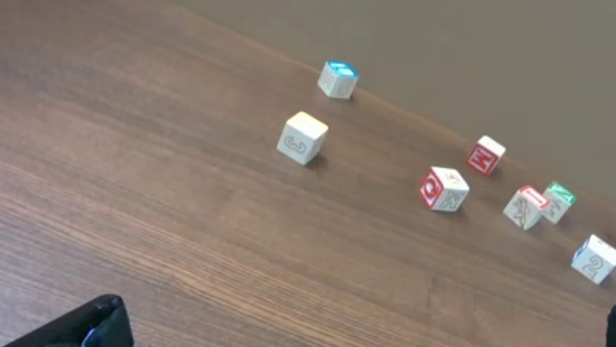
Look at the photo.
> Give the depth of the cream cube near <304, 134> relative to the camera.
A. 7.9 inches
B. 36.5 inches
C. 3.6 inches
D. 16.9 inches
D.
> How wide is the cream cube near <304, 134> where the fingers would close on it?
A. 1.3 inches
B. 2.1 inches
C. 0.8 inches
A.
